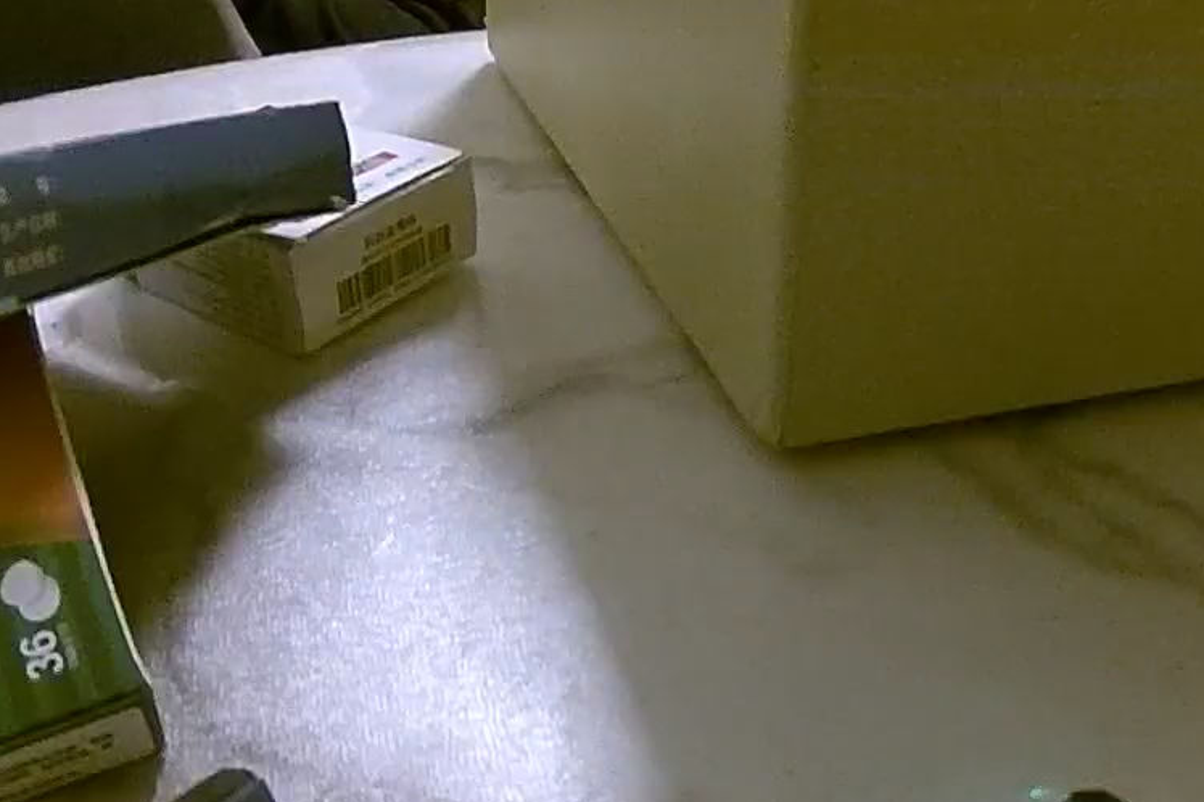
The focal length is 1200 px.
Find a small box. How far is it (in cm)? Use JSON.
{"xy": [284, 282], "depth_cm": 24.2}
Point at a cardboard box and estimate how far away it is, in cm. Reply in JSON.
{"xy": [945, 100], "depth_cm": 18.4}
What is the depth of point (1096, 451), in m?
0.23
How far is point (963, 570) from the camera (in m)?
0.20
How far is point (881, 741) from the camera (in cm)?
17.0
